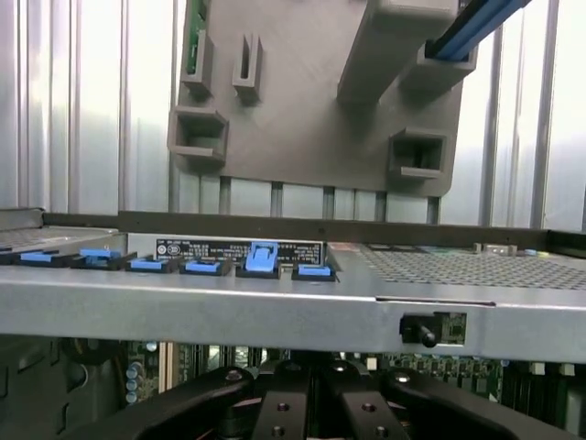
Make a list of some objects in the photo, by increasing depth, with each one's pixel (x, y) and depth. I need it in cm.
- black plunger knob: [427, 337]; 9.7 cm
- metal server chassis: [362, 312]; 10.7 cm
- blue-black plastic bar: [300, 272]; 12.8 cm
- blue latch: [303, 269]; 13.0 cm
- blue-black plastic bar: [47, 258]; 13.0 cm
- blue latch: [204, 267]; 13.0 cm
- blue latch: [29, 257]; 13.0 cm
- blue-black plastic bar: [220, 269]; 13.1 cm
- blue-black plastic bar: [147, 263]; 13.1 cm
- blue latch: [145, 264]; 13.1 cm
- blue-black plastic bar: [97, 258]; 13.5 cm
- blue latch: [84, 252]; 13.6 cm
- blue latch: [262, 257]; 14.2 cm
- blue-black plastic bar: [480, 18]; 17.3 cm
- green circuit board: [198, 16]; 24.3 cm
- green circuit board: [482, 378]; 25.7 cm
- green circuit board: [142, 374]; 26.1 cm

